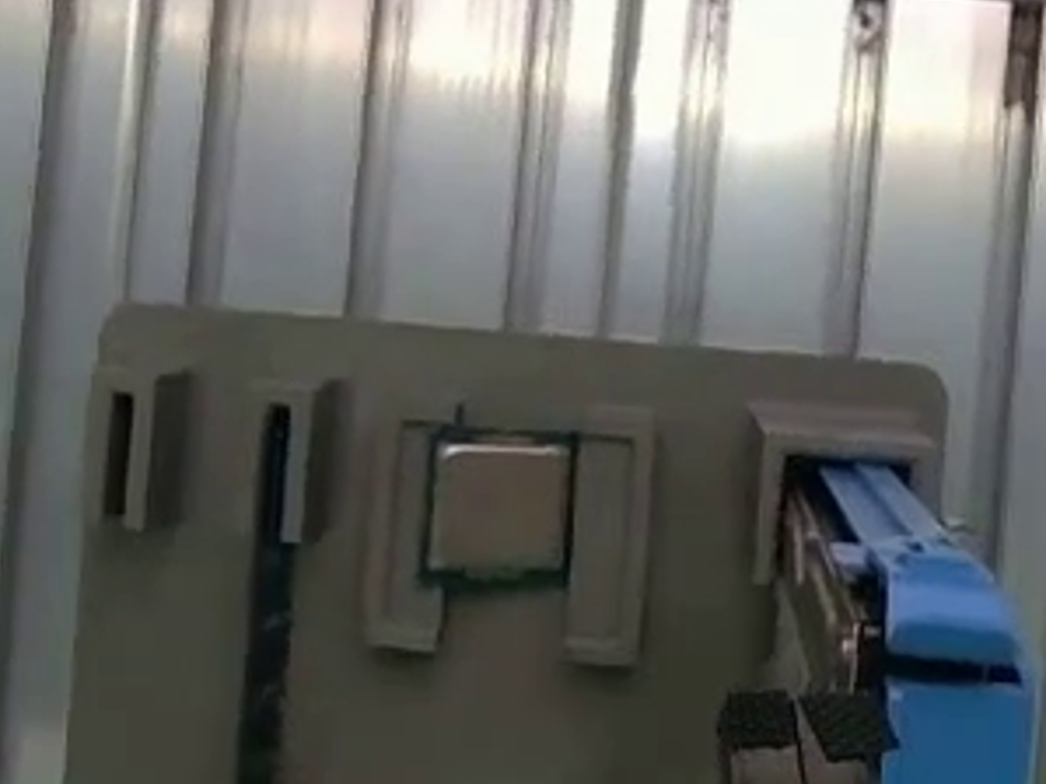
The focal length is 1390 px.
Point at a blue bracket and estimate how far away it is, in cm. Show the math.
Pixel: (960, 680)
Opposite edges: (885, 666), (1022, 637)
Span in the image = sqrt((1022 - 885)^2 + (666 - 637)^2) = 140 px
Real span: about 1.9 cm
Depth = focal length * real span / span in the image = 1390 * 1.9 / 140 = 18.9 cm
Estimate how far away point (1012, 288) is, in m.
0.35
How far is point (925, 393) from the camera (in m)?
0.34
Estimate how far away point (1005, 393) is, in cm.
35.2
